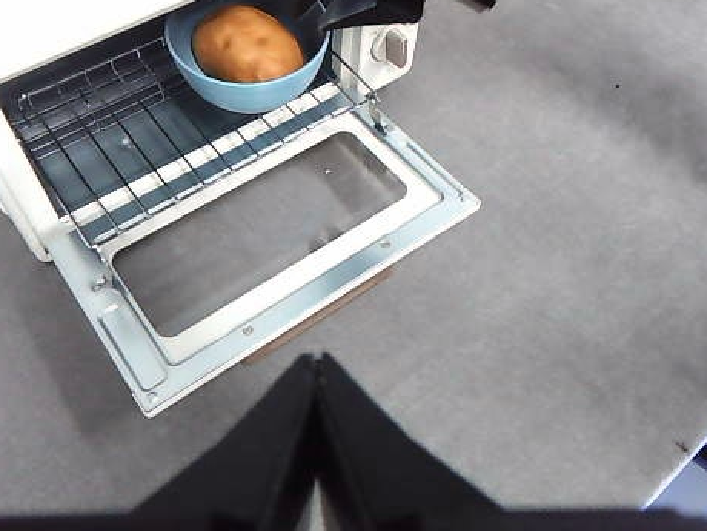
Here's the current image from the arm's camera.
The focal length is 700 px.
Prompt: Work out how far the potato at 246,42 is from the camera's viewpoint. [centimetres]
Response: around 50.6 centimetres

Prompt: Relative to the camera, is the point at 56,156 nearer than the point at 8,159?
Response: no

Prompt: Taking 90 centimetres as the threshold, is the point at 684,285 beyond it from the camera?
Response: no

